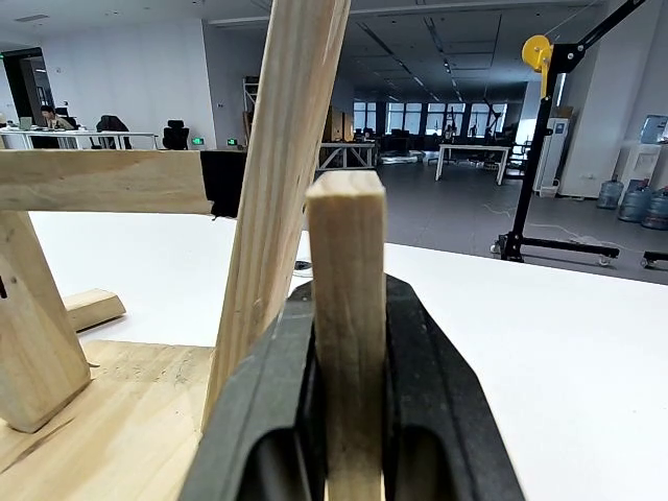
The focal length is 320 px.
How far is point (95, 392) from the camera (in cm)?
16.8
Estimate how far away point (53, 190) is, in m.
0.128
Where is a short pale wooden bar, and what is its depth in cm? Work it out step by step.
Location: (347, 314)
Edge pixels: (315, 336), (385, 336)
Span in the image = 385 - 315 = 70 px
True span ≈ 1.4 cm
Depth = focal length * true span / span in the image = 320 * 1.4 / 70 = 6.4 cm
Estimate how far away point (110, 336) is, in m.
0.225
